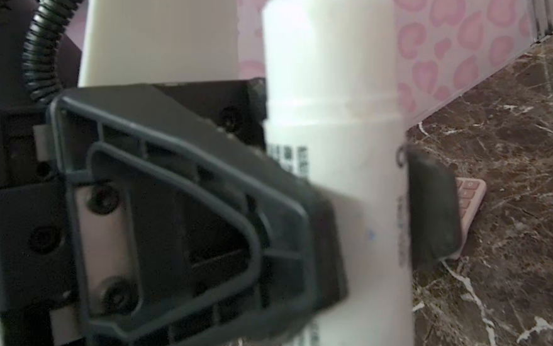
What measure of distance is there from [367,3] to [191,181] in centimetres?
4.3

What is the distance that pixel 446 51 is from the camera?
2.309ft

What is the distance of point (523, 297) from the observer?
370 millimetres

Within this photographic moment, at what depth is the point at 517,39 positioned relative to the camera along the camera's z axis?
2.361 feet

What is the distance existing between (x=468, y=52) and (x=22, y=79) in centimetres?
71.8

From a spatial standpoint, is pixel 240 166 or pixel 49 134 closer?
pixel 240 166

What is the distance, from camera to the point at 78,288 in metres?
0.113

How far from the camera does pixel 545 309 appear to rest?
0.352 m

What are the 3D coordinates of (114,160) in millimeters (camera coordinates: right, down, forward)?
(-36, -3, 105)

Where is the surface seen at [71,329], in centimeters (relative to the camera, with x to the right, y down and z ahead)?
(-5.2, 3.8, 12.7)

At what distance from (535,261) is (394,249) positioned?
40.2 cm

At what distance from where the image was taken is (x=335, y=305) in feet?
0.206

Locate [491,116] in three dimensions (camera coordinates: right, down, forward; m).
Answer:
(0.316, -0.077, 0.573)

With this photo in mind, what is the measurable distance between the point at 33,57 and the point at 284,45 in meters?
0.127

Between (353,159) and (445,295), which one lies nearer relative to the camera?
(353,159)

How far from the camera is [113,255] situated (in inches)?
4.42

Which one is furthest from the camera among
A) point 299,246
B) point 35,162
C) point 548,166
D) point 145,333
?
point 548,166

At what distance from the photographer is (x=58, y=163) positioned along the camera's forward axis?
0.111 metres

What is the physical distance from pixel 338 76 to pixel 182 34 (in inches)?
3.52

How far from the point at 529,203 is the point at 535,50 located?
34.2 cm

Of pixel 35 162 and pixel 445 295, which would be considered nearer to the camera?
pixel 35 162

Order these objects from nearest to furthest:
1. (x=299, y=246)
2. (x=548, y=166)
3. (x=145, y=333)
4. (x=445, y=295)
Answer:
(x=299, y=246) < (x=145, y=333) < (x=445, y=295) < (x=548, y=166)

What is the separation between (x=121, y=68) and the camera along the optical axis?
138 mm
